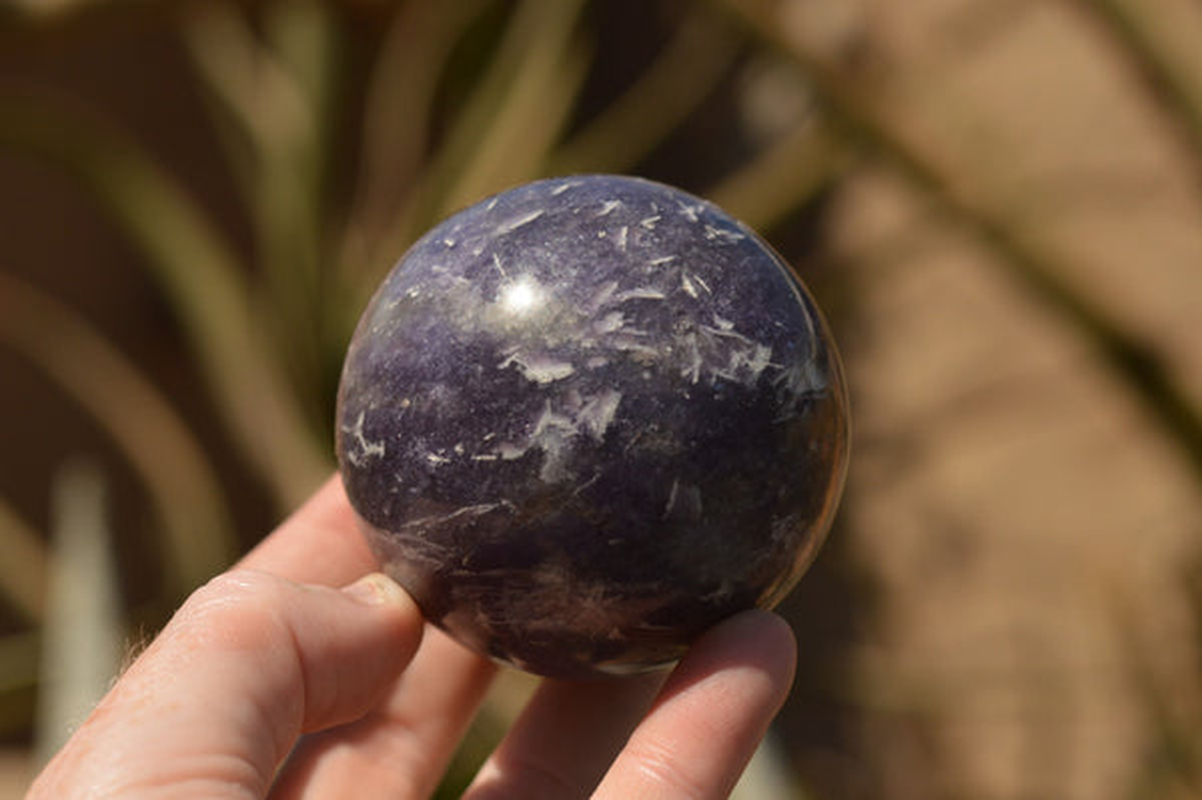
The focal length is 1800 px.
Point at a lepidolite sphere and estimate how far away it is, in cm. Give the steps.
Position in the image: (593, 426)
Opposite edges: (341, 446), (846, 402)
Size in the image = sqrt((846 - 341)^2 + (446 - 402)^2) = 507 px
True size ≈ 6.6 cm
Depth = focal length * true size / size in the image = 1800 * 6.6 / 507 = 23.4 cm
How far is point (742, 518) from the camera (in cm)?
23.3
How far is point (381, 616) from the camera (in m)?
0.245
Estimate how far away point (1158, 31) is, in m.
0.341
